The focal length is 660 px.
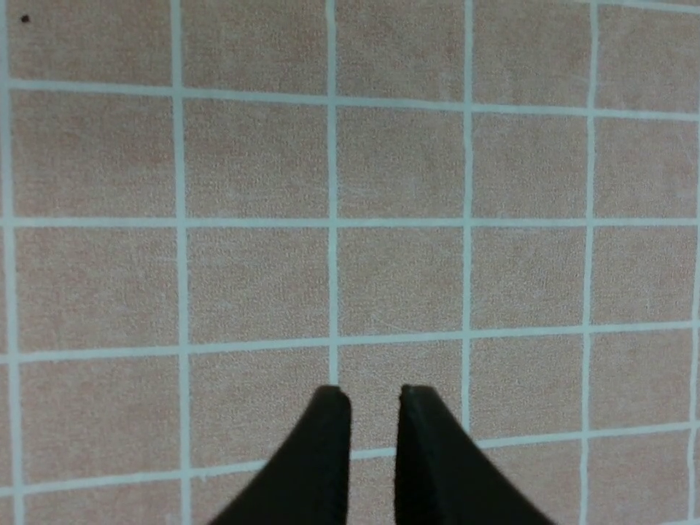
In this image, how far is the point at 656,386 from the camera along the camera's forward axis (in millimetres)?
251

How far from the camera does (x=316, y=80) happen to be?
21.4cm

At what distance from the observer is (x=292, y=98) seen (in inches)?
8.35

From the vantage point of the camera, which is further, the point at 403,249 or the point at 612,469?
the point at 612,469

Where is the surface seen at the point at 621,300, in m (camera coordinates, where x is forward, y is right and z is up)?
(0.245, 0.102, -0.014)

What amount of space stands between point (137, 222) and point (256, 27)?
71 millimetres

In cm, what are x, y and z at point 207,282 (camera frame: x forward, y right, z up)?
(20.7, -4.5, -0.6)

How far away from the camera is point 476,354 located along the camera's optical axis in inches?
9.10

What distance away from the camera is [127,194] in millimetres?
200

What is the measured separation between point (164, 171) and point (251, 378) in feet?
0.231

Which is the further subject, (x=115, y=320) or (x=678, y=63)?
(x=678, y=63)

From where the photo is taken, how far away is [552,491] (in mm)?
241

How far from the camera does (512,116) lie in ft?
0.759

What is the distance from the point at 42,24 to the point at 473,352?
17.0 centimetres

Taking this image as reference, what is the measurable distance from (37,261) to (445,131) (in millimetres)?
134

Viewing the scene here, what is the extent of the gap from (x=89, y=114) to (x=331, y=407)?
0.447ft

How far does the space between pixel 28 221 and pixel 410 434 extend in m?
0.145

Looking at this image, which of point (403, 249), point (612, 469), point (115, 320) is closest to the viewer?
point (115, 320)

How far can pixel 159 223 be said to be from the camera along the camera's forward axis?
0.203m

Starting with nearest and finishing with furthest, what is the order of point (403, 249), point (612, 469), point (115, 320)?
point (115, 320) < point (403, 249) < point (612, 469)

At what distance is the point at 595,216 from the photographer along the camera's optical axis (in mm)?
241

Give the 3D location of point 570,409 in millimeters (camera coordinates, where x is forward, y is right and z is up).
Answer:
(241, 81, -54)

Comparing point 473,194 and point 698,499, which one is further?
point 698,499
